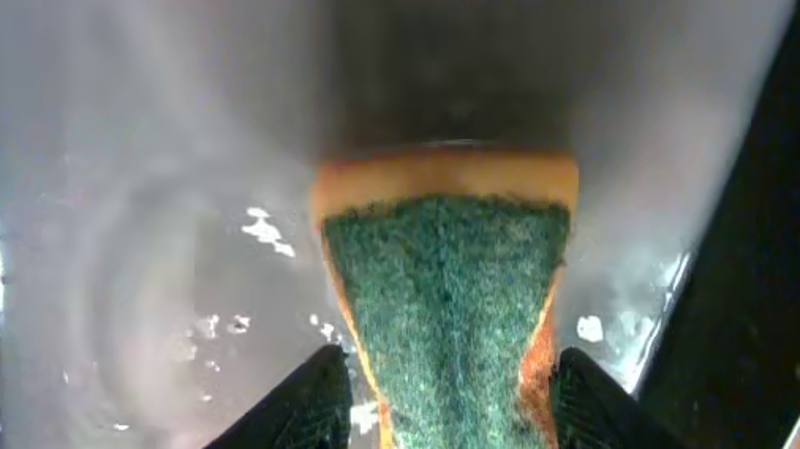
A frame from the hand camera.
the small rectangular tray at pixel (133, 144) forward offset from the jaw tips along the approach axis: 0.038 m
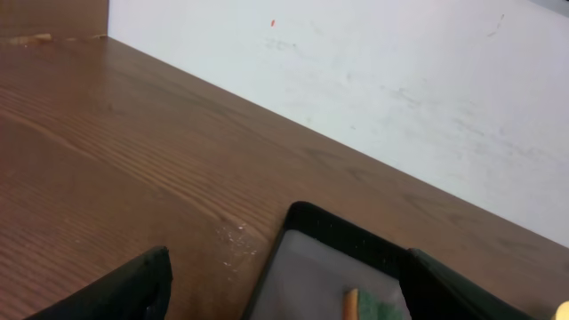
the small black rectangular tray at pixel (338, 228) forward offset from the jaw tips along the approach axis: 0.205 m
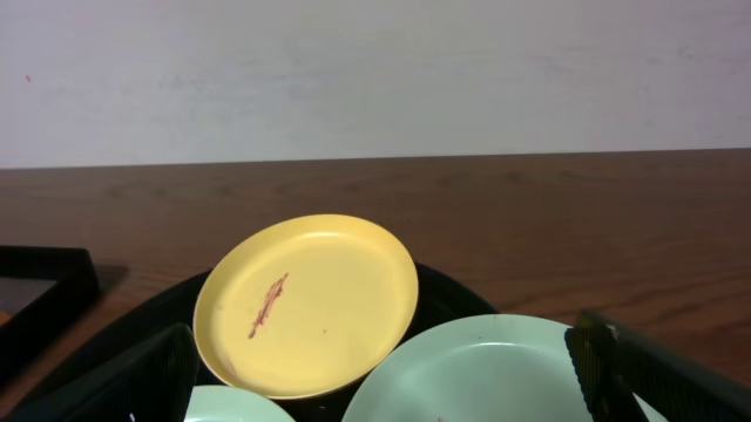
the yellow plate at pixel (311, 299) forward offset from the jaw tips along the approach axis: 0.205 m
